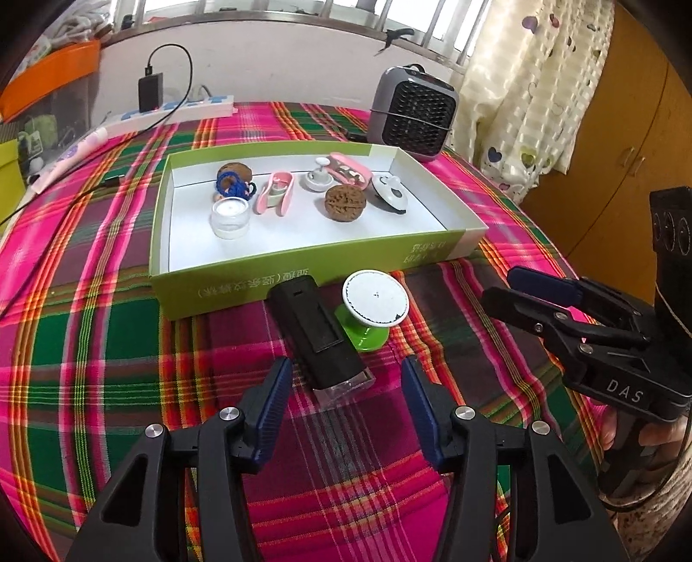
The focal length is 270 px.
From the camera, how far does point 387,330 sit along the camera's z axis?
0.150m

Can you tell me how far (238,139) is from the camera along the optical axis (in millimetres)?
274

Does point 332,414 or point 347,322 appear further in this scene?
point 347,322

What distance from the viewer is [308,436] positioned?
0.357 feet

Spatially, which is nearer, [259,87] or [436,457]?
[436,457]

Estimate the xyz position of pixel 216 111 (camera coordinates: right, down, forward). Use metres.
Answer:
(-0.207, -0.291, 0.313)

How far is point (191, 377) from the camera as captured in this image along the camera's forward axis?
0.110 metres

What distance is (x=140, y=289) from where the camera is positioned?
128mm

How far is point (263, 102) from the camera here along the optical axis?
419 mm

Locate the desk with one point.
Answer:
[86, 345]

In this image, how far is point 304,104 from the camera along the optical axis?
45.0cm

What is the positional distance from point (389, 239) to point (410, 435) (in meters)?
0.108

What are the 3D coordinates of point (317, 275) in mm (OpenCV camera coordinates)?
(-16, -10, 147)

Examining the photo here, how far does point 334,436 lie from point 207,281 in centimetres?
9.3

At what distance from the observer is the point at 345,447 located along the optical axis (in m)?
0.109

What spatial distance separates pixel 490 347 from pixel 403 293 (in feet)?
0.292

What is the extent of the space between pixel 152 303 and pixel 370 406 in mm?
134

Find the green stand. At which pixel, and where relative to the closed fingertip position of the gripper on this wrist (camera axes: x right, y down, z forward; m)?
(374, 303), offset (0.014, -0.030, -0.005)
